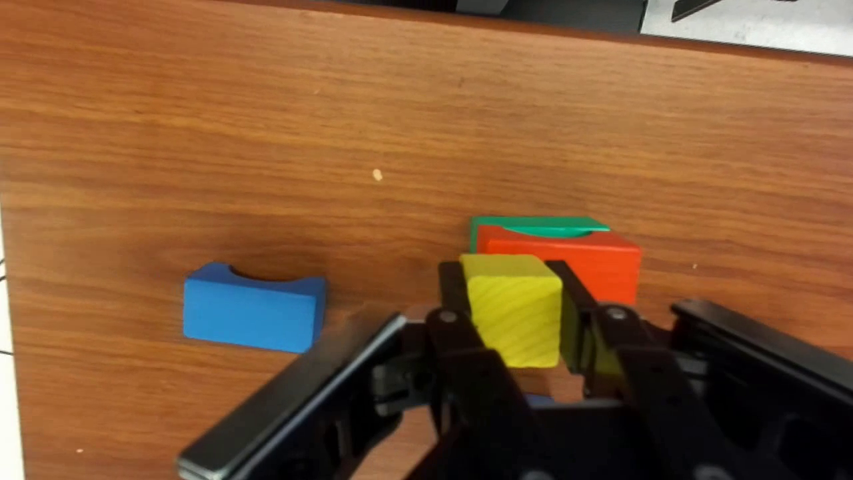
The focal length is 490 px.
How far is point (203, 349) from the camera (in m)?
0.26
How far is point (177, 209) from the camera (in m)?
0.24
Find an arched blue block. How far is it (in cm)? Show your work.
Location: (247, 312)
Opposite edges: (247, 345), (257, 280)
Size in pixels = sqrt((257 - 247)^2 + (345 - 280)^2) = 66 px
True size ≈ 3.1 cm
Depth = focal length * true size / size in pixels = 490 * 3.1 / 66 = 23.0 cm
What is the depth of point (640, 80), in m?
0.23
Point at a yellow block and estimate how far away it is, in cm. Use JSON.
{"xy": [514, 285], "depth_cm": 14.8}
